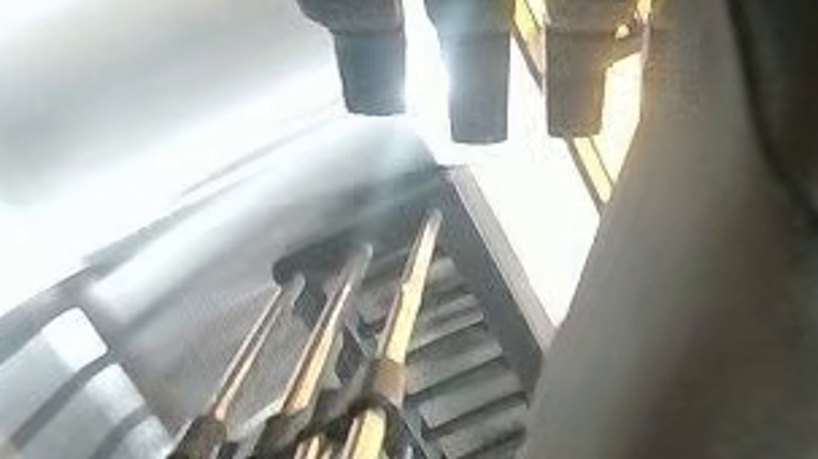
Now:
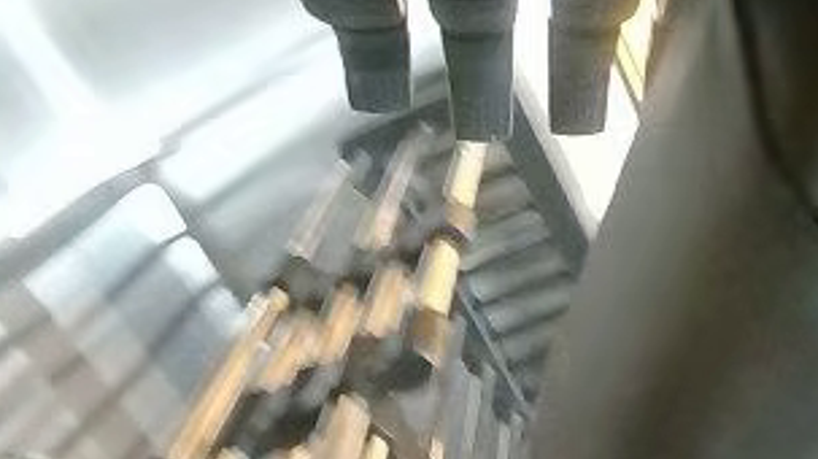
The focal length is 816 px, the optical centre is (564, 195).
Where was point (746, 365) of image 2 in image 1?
on the gripper
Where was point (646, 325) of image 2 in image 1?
on the gripper
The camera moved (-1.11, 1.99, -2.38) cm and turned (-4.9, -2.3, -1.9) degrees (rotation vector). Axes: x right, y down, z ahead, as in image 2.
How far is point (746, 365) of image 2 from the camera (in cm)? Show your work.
In image 1: it moves with the camera, so can't triangulate
Estimated depth ≈ 5.8 cm
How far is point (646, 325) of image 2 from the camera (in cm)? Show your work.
In image 1: it moves with the camera, so can't triangulate
Estimated depth ≈ 6.3 cm
